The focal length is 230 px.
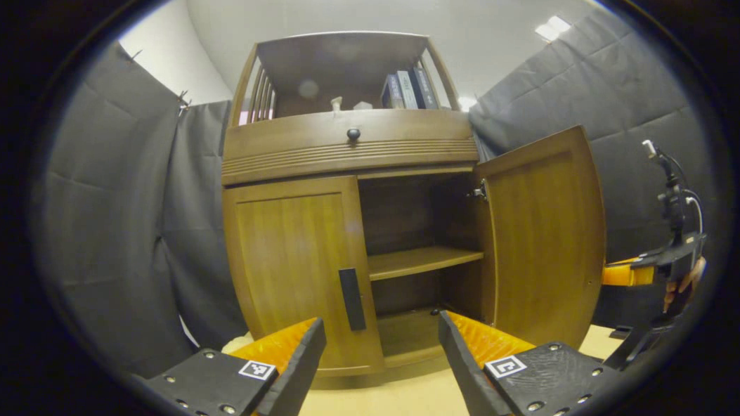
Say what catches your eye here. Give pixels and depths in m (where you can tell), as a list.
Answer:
- light wooden table (379, 413)
- double-door shoe cabinet (351, 230): 0.438 m

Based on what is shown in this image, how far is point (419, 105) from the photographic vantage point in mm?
675

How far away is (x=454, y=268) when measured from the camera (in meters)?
0.69

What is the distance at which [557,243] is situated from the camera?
269 mm

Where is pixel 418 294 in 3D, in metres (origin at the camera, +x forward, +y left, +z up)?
(0.846, -0.196, -0.402)

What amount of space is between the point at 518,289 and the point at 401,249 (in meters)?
0.52

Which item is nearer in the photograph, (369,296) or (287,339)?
(287,339)

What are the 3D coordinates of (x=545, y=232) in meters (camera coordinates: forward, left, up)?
(0.296, -0.299, -0.050)

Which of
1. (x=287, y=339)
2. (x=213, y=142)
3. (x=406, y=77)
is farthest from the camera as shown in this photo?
(x=213, y=142)

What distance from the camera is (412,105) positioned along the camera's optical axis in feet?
2.15

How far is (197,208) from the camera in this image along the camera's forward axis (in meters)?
0.83

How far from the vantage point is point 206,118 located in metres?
0.93

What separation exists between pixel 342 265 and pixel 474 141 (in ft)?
1.49

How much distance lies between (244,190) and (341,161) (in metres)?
0.21

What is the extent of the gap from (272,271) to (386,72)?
3.058 feet

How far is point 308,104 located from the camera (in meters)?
0.87

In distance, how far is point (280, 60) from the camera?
0.63 meters

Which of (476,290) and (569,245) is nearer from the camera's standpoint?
(569,245)
